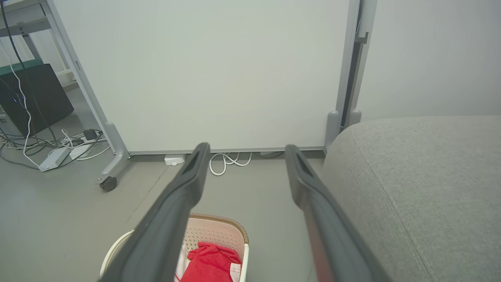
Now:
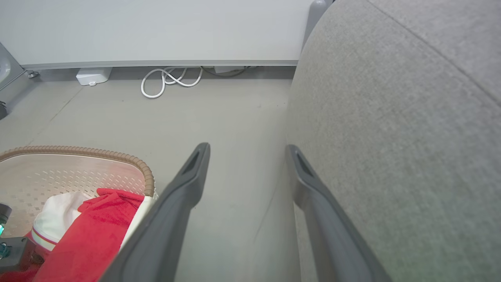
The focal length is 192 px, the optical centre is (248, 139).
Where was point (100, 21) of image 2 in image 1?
[191, 127]
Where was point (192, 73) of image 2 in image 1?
[244, 155]
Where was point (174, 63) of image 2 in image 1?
[232, 150]
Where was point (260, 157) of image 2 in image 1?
[302, 222]
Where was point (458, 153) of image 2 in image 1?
[382, 218]
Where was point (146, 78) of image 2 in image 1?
[212, 159]
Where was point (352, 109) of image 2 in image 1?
[353, 198]
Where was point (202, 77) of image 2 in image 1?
[252, 159]
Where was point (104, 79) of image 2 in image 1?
[182, 161]
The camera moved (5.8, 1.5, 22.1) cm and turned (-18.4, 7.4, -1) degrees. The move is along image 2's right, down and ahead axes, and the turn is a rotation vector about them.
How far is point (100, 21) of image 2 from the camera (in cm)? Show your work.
Match in image 1: (191, 127)
Lens distortion: too large to triangulate
Depth by eye ~ 49.8 cm
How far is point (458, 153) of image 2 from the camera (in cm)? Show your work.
Match in image 1: (382, 218)
Lens distortion: too large to triangulate
Depth by eye ~ 7.3 cm
